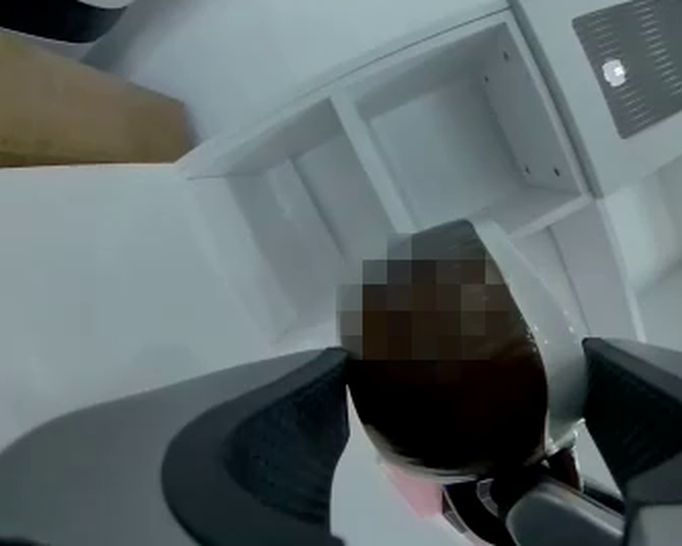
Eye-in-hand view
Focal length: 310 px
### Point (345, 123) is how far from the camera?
It's about 14.0in away.

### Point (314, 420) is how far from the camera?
It's about 3.9in away.

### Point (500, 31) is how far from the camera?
It's about 11.2in away.

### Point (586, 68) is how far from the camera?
It's about 9.4in away.

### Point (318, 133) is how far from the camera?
It's about 20.2in away.

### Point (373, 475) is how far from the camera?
It's about 21.3in away.

